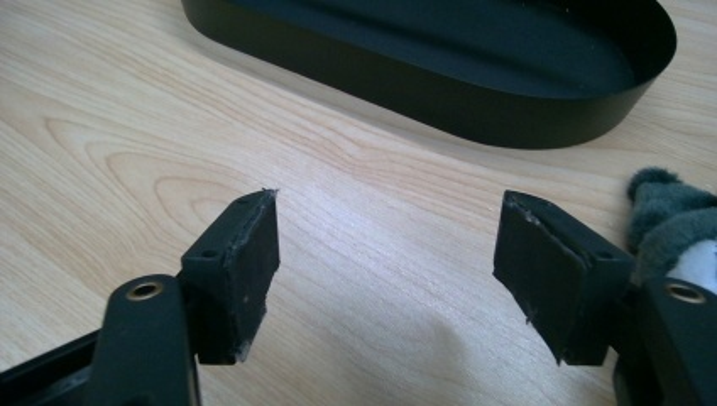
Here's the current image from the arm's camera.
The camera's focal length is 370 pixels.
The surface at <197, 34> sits 225 millimetres from the camera.
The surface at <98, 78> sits 198 millimetres from the camera.
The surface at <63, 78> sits 198 millimetres from the camera.
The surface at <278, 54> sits 200 millimetres from the camera.
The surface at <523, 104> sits 152 millimetres from the camera.
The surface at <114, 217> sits 146 millimetres from the camera.
